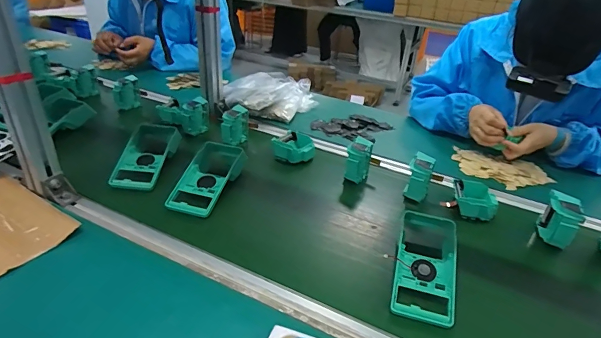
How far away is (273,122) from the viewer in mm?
1009

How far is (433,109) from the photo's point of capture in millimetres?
1044

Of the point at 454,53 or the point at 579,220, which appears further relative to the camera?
the point at 454,53

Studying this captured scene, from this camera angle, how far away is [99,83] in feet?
3.680

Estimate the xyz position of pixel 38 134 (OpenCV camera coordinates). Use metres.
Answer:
(-0.414, -0.054, 0.617)

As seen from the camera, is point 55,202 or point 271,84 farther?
point 271,84

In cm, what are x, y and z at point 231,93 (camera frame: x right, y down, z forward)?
(-18.6, -20.5, 105.5)

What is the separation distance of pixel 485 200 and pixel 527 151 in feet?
0.825

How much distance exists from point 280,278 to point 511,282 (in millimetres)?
425

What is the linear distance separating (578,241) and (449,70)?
1.765 ft

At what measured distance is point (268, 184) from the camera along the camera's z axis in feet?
2.763

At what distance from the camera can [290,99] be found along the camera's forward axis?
1.051 m

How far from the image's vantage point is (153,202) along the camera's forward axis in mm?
727

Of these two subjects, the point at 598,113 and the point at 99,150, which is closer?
the point at 598,113

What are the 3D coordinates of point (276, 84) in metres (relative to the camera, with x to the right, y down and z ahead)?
(-0.066, -0.229, 1.053)

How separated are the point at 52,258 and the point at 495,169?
0.847 meters

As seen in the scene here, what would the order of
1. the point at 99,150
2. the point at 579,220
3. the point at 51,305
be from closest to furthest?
the point at 51,305 < the point at 579,220 < the point at 99,150

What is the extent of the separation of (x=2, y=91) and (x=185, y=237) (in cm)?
39.4

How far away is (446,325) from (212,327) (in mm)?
318

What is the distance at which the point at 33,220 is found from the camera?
2.000 feet

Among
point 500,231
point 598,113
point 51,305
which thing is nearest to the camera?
point 51,305

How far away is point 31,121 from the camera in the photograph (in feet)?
1.977

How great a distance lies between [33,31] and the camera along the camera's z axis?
7.063 feet
